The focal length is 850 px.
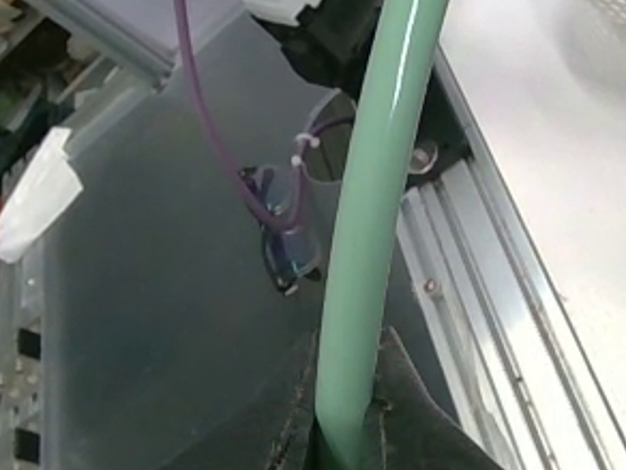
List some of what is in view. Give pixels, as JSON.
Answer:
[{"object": "green hanger", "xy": [408, 35]}]

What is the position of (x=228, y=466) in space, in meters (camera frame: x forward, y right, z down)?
(0.087, -0.008, 0.024)

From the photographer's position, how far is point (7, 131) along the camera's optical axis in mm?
2648

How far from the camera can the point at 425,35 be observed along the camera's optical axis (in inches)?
3.65

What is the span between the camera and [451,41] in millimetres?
670

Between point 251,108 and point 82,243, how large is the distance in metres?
0.25

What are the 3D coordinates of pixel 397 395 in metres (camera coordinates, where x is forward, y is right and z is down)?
(0.108, 0.011, 0.020)

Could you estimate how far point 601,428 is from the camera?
0.46 m

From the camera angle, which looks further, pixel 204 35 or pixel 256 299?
pixel 204 35

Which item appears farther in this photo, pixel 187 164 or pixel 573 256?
pixel 187 164

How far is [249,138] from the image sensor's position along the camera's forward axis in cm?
79.2

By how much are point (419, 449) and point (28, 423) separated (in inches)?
32.03

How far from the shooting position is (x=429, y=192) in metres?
0.62

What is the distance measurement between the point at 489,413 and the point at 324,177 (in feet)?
0.87

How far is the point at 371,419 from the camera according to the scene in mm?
100

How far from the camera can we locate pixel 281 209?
0.71 meters

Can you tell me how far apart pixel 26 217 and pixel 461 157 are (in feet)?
1.89

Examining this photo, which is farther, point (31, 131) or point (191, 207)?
point (31, 131)
